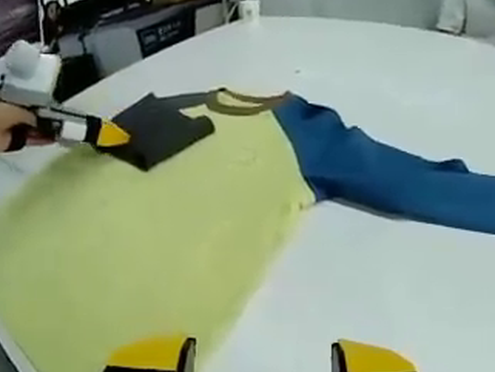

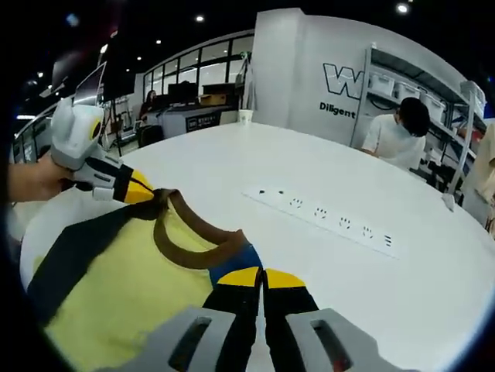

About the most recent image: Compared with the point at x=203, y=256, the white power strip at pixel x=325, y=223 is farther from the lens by 67 mm.
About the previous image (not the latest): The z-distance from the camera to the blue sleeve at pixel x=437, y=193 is 267 mm.
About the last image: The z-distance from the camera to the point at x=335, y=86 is 1735 mm.
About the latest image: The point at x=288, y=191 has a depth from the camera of 285 mm.
